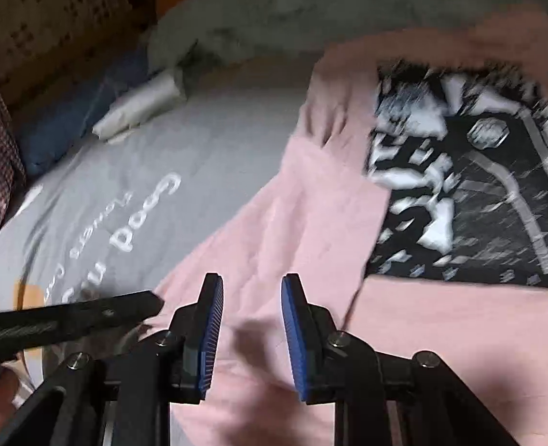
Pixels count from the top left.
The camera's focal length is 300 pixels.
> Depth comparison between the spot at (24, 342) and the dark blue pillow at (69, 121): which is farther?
the dark blue pillow at (69, 121)
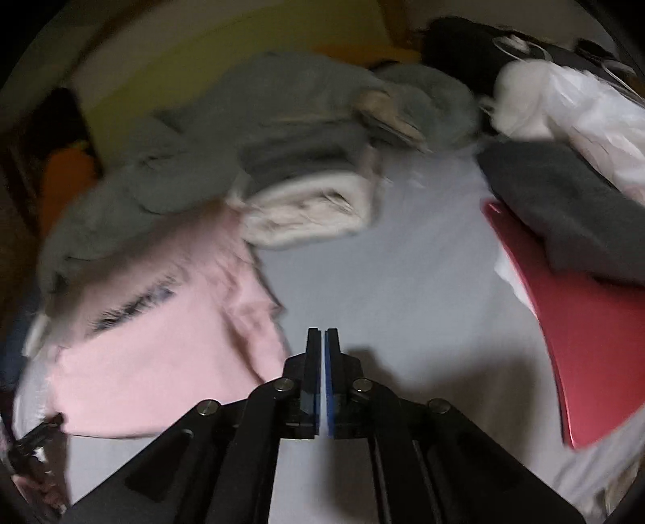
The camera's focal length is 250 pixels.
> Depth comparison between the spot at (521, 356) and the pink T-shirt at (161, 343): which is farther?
the pink T-shirt at (161, 343)
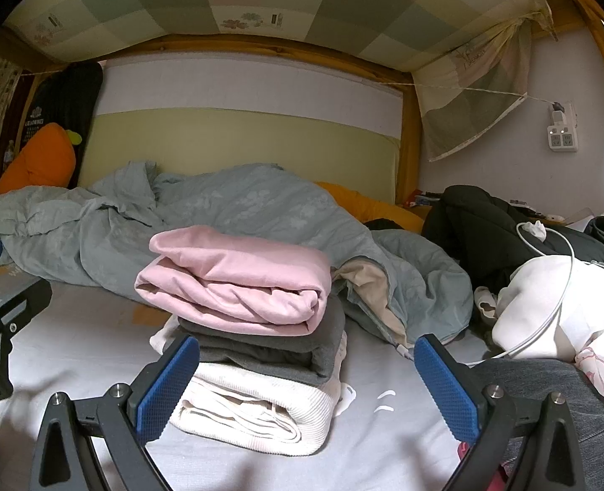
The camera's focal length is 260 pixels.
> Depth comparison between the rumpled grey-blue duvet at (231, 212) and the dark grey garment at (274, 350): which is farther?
the rumpled grey-blue duvet
